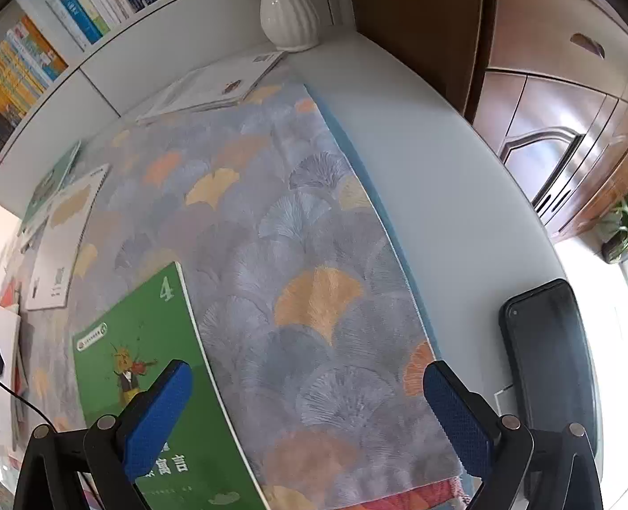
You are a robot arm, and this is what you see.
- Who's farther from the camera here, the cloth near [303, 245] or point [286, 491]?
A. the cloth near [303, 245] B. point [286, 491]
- A
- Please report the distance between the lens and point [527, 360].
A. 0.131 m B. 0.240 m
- A
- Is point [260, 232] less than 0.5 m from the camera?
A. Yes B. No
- A
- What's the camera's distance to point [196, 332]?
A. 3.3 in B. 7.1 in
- B
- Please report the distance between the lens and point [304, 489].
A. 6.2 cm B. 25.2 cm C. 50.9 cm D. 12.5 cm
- D
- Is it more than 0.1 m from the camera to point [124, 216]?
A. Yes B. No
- A
